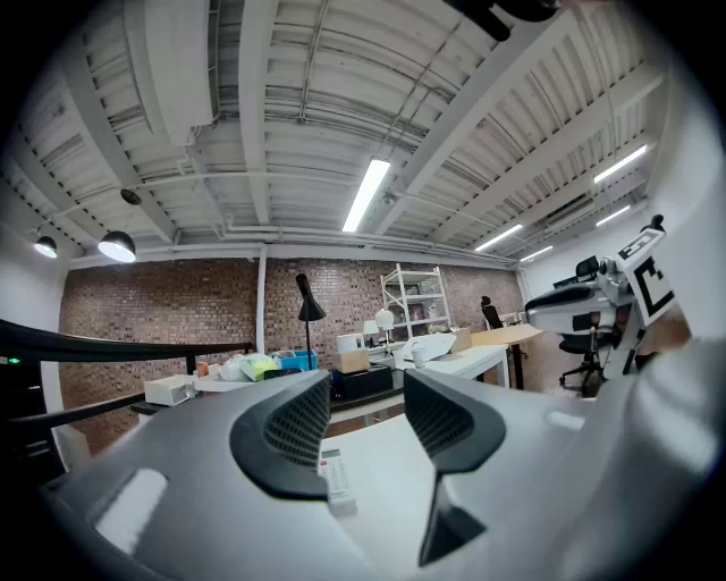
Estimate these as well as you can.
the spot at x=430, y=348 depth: 101.4 centimetres
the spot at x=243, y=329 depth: 223.4 centimetres
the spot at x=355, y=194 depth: 172.3 centimetres
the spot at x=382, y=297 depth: 324.4 centimetres
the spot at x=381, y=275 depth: 338.0 centimetres
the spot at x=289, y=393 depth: 6.5 centimetres
